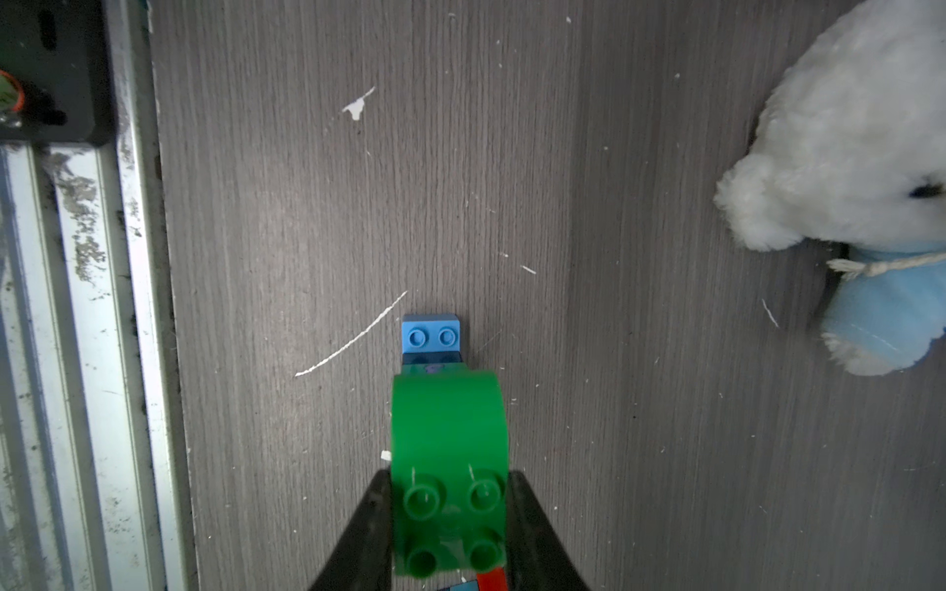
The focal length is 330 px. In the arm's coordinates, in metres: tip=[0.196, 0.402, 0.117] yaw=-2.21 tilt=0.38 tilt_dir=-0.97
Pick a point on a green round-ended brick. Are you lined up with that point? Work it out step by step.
Green round-ended brick: pixel (450, 424)
Where the gripper would land: (458, 486)
Error right in the picture ≈ -0.003 m
Error up in the picture ≈ 0.019 m
Picture right, in the arm's axes = (cos(yaw), sin(yaw)) = (cos(-2.21), sin(-2.21)) = (-0.597, -0.803)
Picture up, in the arm's axes = (-sin(yaw), cos(yaw)) = (0.803, -0.597)
Move = error right × picture right + error up × picture up = -0.003 × (-0.597, -0.803) + 0.019 × (0.803, -0.597) = (0.017, -0.009) m
Target = tip + move = (0.196, 0.402) + (0.017, -0.009) = (0.213, 0.393) m
Length of the move = √(0.017² + (-0.009)²) = 0.019 m
Lined up (within 0.02 m)? 0.019 < 0.02, so yes
